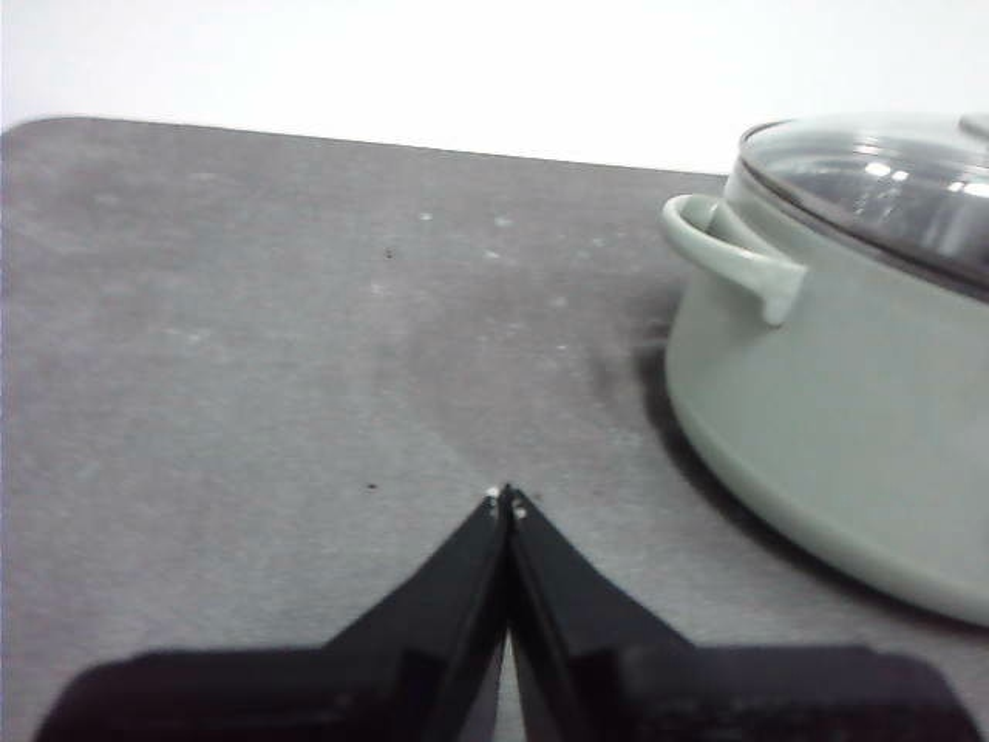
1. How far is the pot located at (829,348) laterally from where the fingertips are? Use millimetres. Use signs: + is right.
114
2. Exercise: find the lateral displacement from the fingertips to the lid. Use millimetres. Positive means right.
210
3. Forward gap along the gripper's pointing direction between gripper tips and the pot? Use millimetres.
120
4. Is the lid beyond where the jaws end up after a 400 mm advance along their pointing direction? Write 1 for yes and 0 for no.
0
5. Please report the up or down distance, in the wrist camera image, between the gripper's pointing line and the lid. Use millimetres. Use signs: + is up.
35
